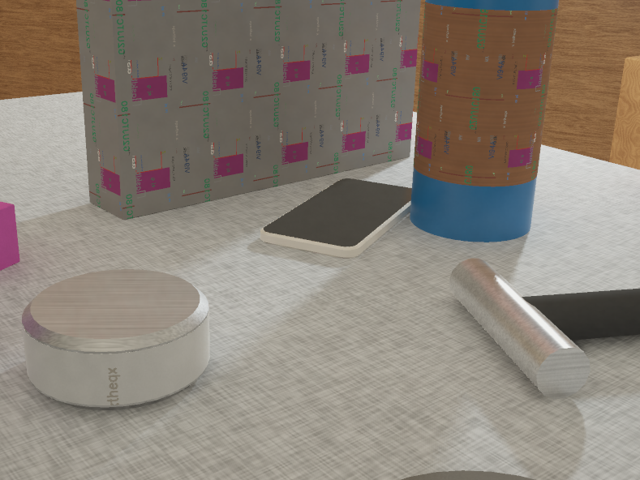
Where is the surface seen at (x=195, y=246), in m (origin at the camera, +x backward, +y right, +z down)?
(-0.561, -0.082, 0.005)

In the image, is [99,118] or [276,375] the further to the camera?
[99,118]

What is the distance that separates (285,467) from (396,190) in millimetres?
358

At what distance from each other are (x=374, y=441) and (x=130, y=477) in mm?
100

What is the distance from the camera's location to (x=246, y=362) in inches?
16.46

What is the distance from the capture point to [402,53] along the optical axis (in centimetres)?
74.6

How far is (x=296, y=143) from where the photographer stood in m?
0.693

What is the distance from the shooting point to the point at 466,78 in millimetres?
550

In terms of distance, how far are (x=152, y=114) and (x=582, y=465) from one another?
0.381 m

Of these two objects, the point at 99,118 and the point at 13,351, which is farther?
the point at 99,118

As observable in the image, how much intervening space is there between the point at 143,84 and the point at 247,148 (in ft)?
0.351

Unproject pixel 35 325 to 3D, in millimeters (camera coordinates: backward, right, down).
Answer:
(-373, -125, 38)

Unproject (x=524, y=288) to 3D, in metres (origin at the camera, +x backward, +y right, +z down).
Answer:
(-0.514, 0.123, 0.029)

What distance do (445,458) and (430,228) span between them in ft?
0.886

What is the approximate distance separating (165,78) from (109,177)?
0.267ft

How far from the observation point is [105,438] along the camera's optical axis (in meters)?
0.354

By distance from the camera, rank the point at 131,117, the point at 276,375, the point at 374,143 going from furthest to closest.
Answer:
the point at 374,143 → the point at 131,117 → the point at 276,375

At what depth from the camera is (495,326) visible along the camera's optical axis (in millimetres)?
429

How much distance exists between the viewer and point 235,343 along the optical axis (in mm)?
436

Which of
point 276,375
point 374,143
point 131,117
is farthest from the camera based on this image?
point 374,143

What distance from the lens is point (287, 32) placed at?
0.655 meters

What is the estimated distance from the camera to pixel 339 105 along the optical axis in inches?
28.07

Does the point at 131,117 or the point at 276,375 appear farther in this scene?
the point at 131,117
